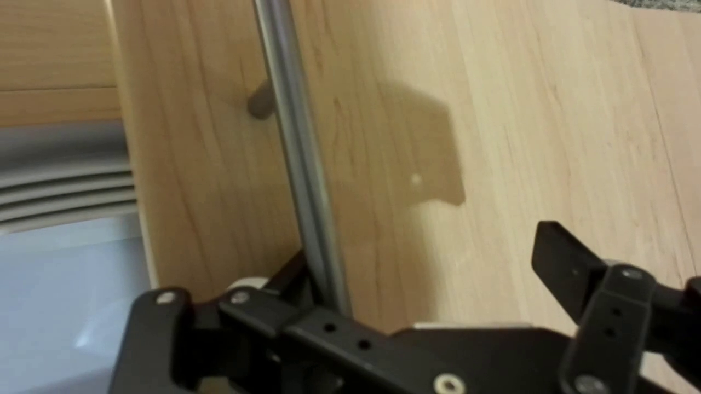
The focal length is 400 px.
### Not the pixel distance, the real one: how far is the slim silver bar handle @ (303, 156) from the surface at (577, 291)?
The distance is about 9.8 cm.

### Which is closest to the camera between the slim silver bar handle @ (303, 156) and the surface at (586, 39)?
The slim silver bar handle @ (303, 156) is the nearer one.

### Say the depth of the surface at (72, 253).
Estimated at 38.9 cm.

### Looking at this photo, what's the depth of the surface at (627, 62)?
I'd say 34.2 cm.

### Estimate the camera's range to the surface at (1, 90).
Maybe 17.5 cm.

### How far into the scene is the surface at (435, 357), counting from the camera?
Looks like 7.8 cm.

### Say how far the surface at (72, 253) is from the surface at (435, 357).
~42.4 cm

